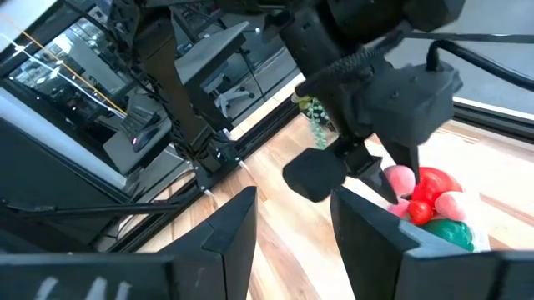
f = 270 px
Query: Would you say the green pepper @ (449, 229) is less than 10 cm from the gripper's fingertips? Answer yes or no.
Result: No
Query: how far ahead of the gripper tips is the small pink ball @ (399, 173) along its axis
(Unit: cm) Leave out the unit.
Result: 14.8
